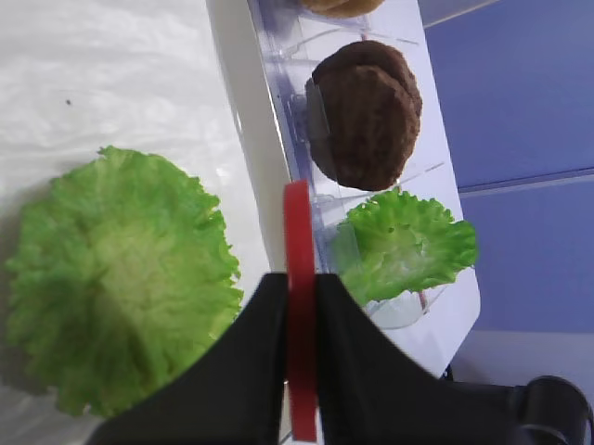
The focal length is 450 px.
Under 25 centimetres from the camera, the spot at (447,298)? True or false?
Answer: false
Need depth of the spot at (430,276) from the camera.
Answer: 37.1 centimetres
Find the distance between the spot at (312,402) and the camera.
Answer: 11.1 centimetres
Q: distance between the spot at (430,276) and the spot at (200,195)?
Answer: 21.6 centimetres
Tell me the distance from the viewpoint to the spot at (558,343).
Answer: 124.2 centimetres
